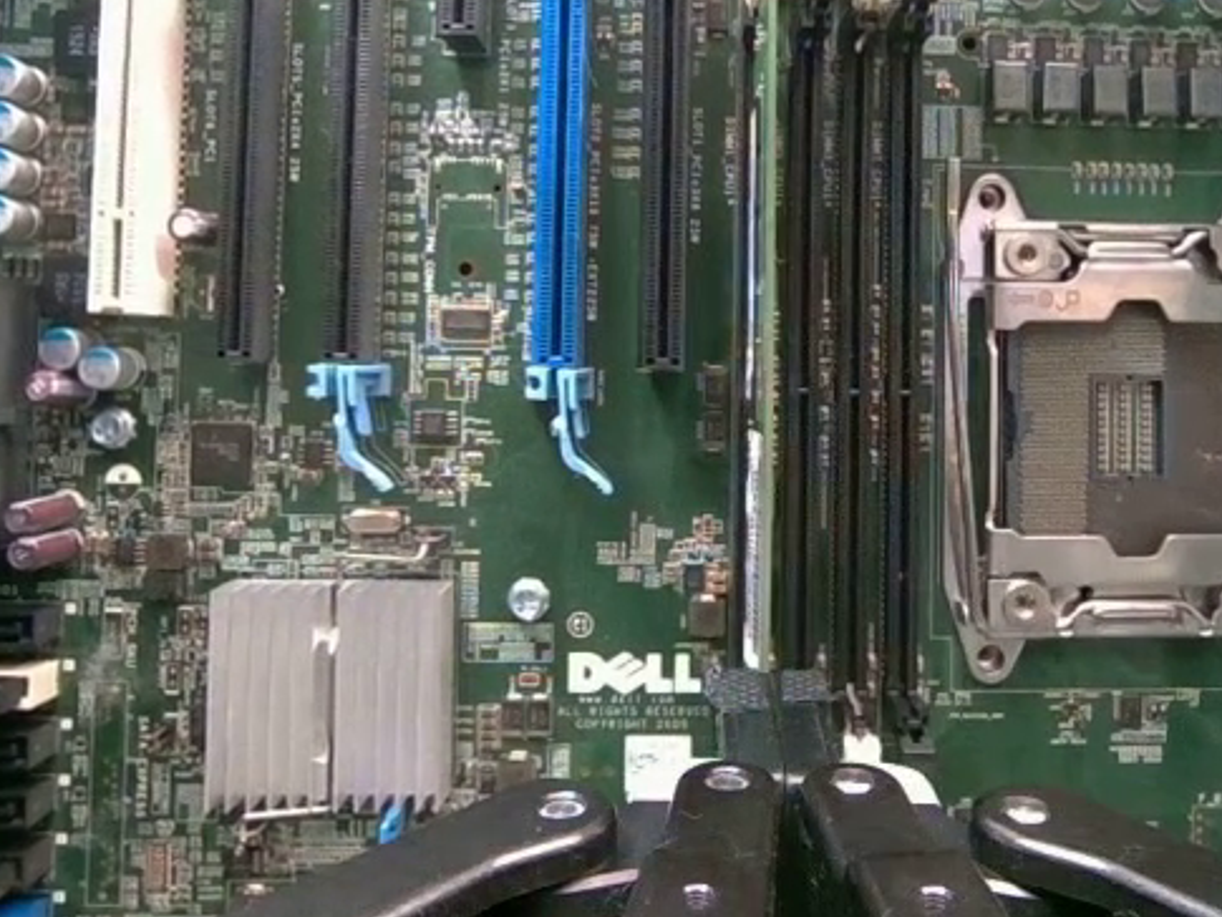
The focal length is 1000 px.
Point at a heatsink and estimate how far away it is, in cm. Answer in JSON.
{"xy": [328, 673], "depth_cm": 18.8}
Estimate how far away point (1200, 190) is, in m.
0.209
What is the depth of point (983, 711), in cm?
20.2
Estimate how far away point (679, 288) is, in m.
0.199
